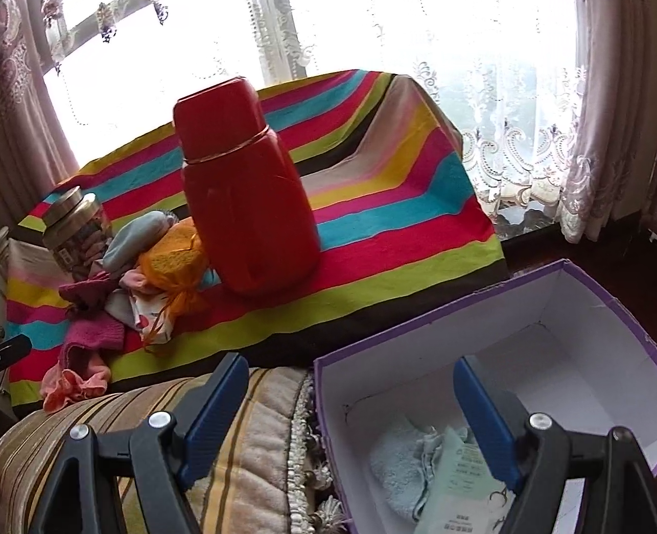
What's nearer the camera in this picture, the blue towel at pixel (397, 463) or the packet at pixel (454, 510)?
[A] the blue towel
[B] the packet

[B]

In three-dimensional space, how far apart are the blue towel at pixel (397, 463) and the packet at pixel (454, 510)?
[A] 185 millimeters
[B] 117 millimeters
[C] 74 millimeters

[C]

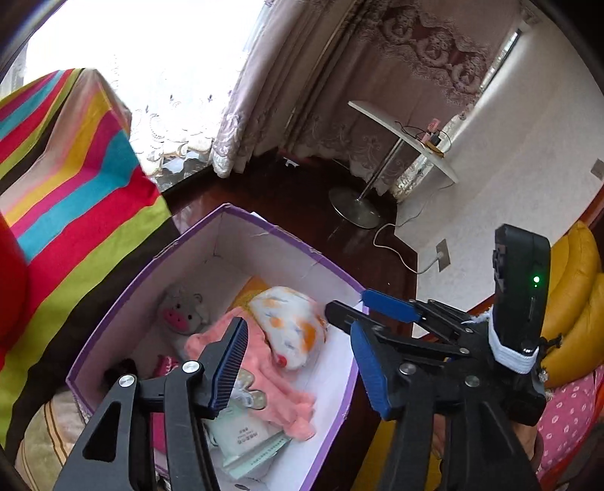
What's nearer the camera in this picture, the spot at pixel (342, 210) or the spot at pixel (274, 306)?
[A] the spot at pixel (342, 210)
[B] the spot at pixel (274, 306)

[B]

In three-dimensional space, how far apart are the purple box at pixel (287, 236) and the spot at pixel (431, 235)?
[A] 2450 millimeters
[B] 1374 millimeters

[B]

